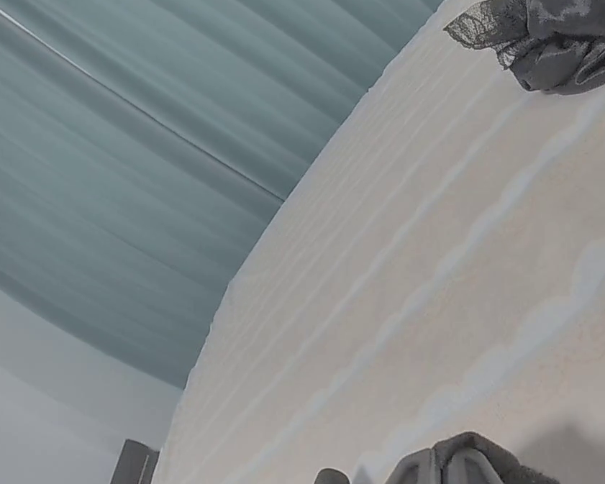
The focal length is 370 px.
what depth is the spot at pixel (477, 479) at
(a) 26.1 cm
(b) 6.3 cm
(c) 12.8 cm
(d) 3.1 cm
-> b
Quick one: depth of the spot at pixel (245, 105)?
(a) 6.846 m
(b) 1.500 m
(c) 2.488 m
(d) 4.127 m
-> b
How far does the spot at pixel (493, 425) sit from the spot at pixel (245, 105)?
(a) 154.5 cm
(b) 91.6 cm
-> a
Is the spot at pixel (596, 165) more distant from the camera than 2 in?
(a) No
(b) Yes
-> b
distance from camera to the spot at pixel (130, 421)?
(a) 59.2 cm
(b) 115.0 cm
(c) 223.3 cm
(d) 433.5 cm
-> c
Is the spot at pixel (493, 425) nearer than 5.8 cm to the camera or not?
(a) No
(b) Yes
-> a
